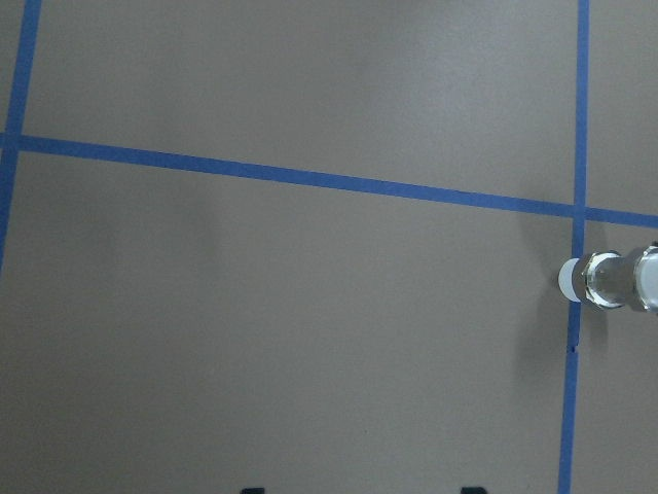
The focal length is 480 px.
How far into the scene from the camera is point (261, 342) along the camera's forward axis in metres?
0.323

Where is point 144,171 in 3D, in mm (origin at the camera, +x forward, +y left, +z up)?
(318, 123, 52)

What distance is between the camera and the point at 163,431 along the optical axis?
31.0 centimetres

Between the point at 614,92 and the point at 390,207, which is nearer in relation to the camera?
the point at 390,207

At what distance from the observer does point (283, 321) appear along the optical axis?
0.326 metres

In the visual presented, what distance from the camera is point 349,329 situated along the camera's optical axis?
33.2 centimetres

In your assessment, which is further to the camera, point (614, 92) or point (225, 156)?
point (614, 92)

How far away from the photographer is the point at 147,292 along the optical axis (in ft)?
1.029

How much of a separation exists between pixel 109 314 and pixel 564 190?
33.8 centimetres

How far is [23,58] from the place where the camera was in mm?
310

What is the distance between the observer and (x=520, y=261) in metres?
0.355

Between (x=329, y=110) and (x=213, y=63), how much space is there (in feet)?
0.282

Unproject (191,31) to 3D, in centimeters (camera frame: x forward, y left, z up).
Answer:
(32.8, 9.4, 15.0)

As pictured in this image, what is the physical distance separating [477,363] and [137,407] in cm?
23.5

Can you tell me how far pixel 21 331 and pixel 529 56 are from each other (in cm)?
40.8

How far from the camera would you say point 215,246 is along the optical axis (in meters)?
0.322

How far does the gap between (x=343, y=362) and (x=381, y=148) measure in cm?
15.4

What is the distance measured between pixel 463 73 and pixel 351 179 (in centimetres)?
11.9

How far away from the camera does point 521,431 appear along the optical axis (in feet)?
1.138

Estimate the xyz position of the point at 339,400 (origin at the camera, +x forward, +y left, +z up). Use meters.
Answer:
(0.328, -0.007, -0.104)

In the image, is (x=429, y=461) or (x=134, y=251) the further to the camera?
(x=429, y=461)
